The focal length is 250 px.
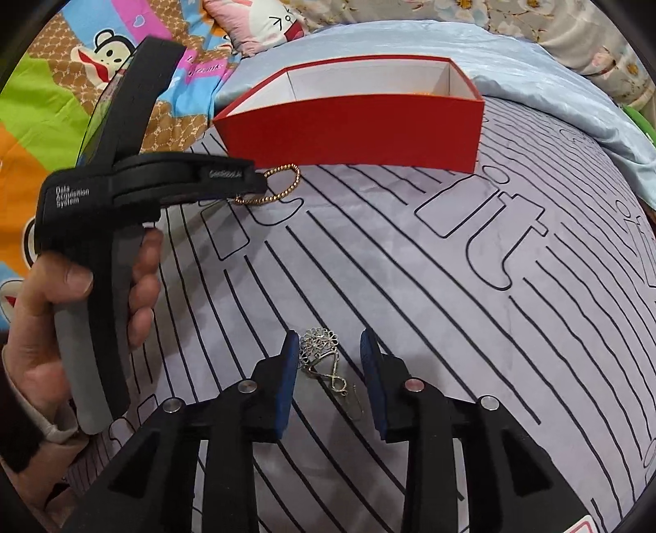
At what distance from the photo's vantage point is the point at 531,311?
11.2 cm

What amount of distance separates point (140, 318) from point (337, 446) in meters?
0.12

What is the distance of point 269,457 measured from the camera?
0.10 meters

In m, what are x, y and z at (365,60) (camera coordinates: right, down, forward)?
(0.047, -0.279, 0.239)

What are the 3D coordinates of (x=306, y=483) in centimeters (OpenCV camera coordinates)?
(-1.2, 10.4, 9.5)

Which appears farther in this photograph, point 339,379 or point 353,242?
point 353,242

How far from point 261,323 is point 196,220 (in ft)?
0.43

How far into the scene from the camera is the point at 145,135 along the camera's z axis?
12.82 inches

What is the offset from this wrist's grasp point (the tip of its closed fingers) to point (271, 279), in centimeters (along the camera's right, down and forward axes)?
(-3.8, -3.4, 3.2)

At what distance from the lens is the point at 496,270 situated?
0.427 ft

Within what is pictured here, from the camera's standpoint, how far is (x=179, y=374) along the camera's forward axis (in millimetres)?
139

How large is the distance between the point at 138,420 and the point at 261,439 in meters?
0.15

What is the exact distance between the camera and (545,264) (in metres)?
0.12

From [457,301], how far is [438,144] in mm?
119

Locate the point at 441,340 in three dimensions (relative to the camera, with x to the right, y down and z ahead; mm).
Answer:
(58, 34, 120)

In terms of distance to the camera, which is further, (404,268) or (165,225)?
(165,225)

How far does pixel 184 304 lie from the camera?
0.17 meters

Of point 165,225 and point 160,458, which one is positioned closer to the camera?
point 160,458

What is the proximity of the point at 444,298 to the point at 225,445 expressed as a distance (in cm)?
12.5

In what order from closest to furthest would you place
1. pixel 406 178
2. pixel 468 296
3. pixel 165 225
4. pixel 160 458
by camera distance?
1. pixel 160 458
2. pixel 468 296
3. pixel 406 178
4. pixel 165 225

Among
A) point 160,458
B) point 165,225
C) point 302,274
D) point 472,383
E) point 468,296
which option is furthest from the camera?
point 165,225

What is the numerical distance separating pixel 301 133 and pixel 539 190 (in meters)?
0.21

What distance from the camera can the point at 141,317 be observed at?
0.356 ft

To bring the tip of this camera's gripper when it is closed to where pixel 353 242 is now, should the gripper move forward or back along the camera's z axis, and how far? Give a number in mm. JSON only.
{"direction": "forward", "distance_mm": 33}

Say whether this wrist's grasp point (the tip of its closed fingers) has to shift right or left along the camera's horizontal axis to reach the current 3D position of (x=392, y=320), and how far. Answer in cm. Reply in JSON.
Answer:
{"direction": "right", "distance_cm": 3.3}

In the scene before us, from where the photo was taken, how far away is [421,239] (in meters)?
0.15

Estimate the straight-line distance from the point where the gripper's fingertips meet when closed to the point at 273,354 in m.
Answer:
0.03
